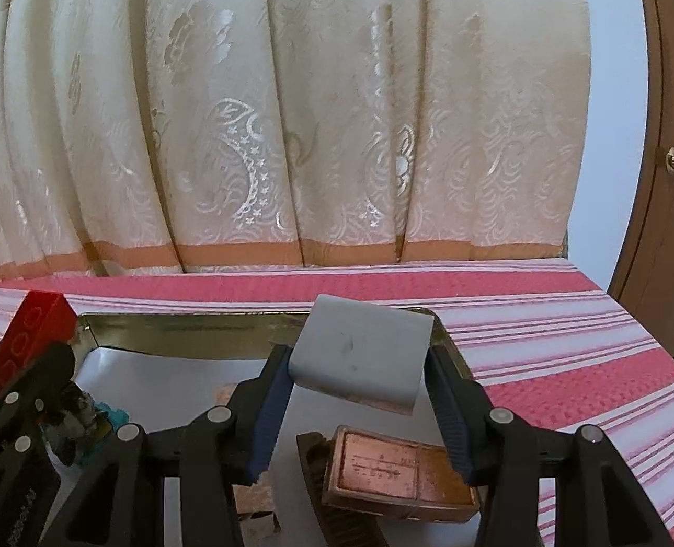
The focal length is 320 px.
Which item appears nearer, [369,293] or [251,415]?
[251,415]

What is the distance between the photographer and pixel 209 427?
0.231 feet

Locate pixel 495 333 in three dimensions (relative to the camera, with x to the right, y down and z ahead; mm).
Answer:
(145, 56, 265)

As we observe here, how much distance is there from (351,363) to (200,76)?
0.309 m

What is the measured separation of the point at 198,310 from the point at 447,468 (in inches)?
10.51

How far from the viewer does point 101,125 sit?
257mm

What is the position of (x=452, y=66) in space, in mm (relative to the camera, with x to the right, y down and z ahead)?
(107, -199, 246)

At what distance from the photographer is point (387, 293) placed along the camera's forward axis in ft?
1.081

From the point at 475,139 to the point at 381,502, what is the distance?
0.332m

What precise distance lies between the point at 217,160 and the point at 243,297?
147 mm

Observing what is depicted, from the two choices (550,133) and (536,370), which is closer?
(536,370)

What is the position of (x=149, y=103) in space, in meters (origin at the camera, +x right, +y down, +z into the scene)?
(-0.213, -0.187, 0.276)

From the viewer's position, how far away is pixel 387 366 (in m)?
0.105

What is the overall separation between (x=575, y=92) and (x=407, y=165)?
238 mm

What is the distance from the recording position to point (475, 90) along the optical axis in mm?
266

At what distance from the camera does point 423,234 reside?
1.191ft

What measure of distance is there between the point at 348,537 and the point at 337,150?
0.324 m

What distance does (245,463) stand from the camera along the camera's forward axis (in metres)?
0.065

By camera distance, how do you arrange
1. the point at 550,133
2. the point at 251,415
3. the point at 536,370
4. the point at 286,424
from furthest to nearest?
the point at 550,133
the point at 536,370
the point at 286,424
the point at 251,415

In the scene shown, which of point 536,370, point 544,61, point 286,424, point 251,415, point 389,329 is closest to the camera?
point 251,415

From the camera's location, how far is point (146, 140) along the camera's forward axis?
0.967ft

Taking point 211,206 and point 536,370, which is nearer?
point 536,370

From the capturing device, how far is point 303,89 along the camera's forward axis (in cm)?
28.7
